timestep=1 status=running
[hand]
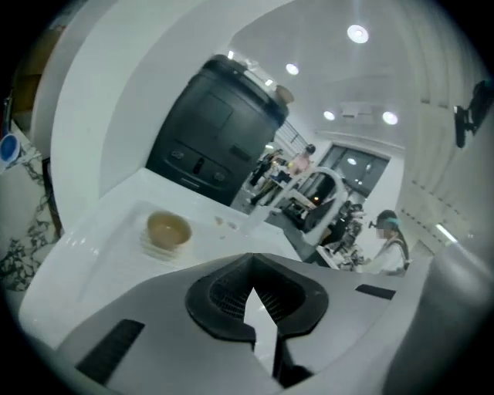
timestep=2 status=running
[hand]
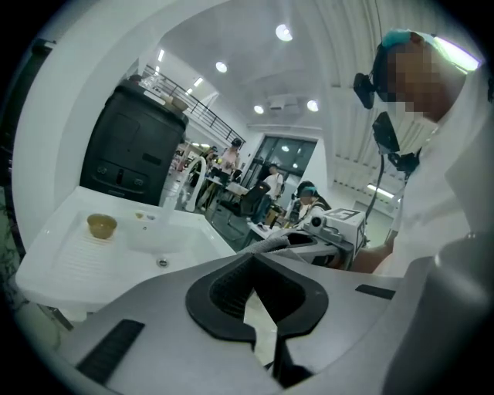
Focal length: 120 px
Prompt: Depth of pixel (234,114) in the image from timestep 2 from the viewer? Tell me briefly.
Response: About 4.71 meters from the camera.

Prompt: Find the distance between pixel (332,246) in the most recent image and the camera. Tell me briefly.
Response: Roughly 0.14 meters.

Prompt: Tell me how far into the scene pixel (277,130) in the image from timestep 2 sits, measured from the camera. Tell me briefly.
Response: Roughly 4.88 meters from the viewpoint.

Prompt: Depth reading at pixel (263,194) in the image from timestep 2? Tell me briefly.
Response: Close to 1.77 meters.

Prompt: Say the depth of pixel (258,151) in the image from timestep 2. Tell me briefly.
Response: 5.71 meters or so.

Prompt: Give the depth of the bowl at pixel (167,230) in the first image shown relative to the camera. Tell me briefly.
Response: It's 0.27 meters away.

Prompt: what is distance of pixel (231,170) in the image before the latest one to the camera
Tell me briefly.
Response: Depth: 0.59 meters.

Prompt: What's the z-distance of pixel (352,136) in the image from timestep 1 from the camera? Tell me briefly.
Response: Approximately 3.38 meters.

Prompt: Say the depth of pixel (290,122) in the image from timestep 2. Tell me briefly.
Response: Pixel (290,122) in the image from timestep 2 sits about 4.24 meters away.

